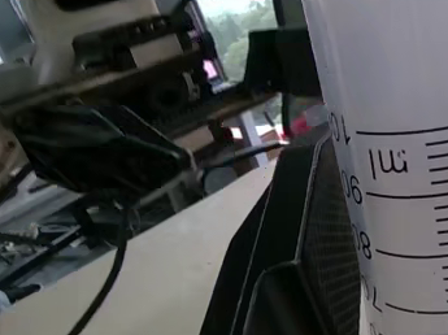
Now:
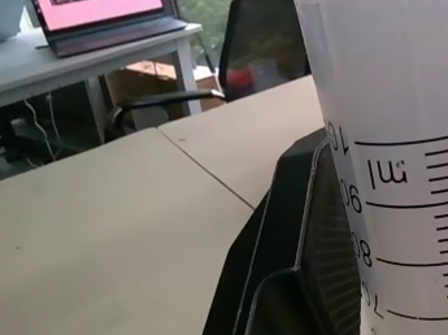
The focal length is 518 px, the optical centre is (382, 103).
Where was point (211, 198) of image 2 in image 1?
hidden
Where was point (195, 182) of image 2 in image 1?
hidden
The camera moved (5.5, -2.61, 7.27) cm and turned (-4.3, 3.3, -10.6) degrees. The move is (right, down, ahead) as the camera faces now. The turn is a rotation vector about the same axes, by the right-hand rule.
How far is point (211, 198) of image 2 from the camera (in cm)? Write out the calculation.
In image 1: hidden, so can't triangulate
Depth by eye ≈ 44.4 cm
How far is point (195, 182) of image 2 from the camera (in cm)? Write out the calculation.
In image 1: hidden, so can't triangulate
Depth by eye ≈ 47.3 cm
